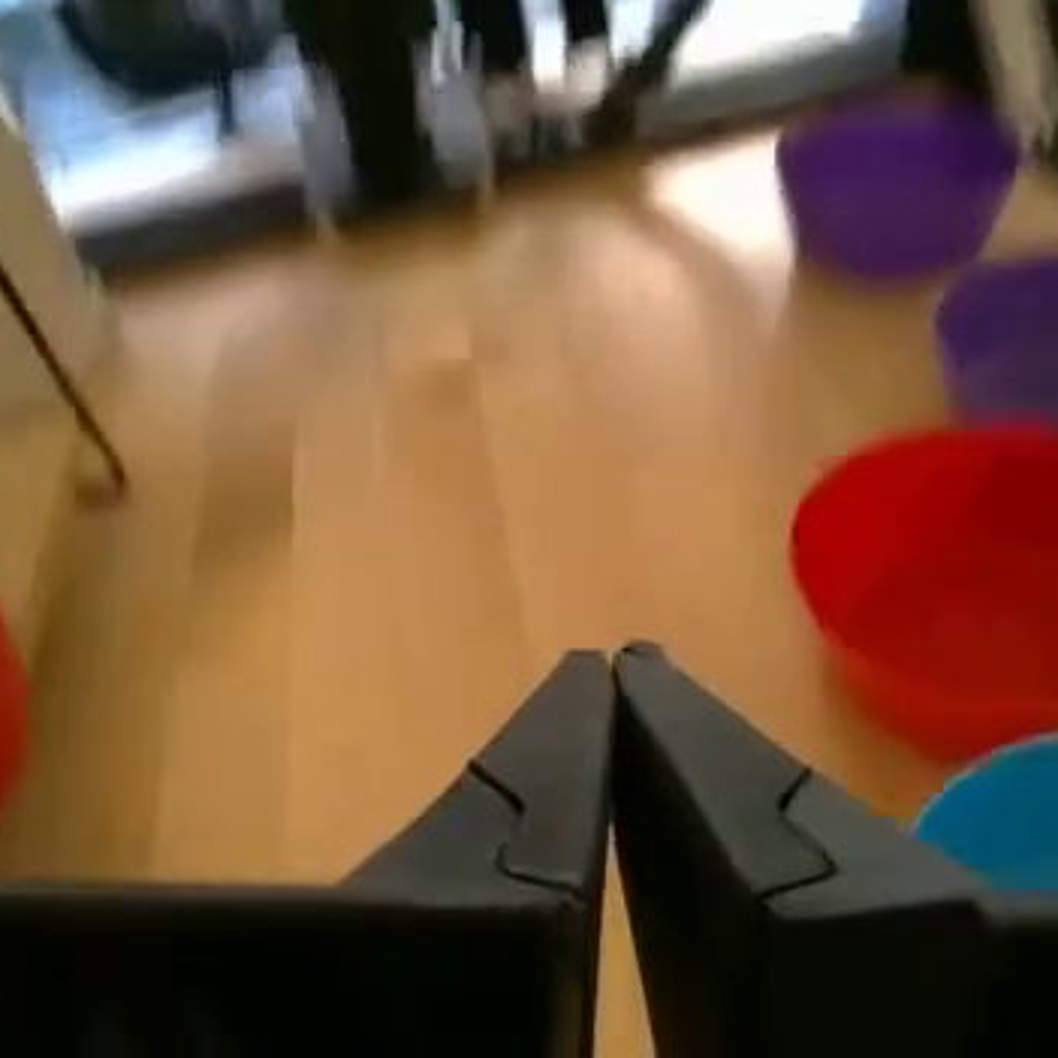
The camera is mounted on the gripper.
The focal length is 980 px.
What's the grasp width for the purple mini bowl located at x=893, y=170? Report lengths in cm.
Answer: 10.1 cm
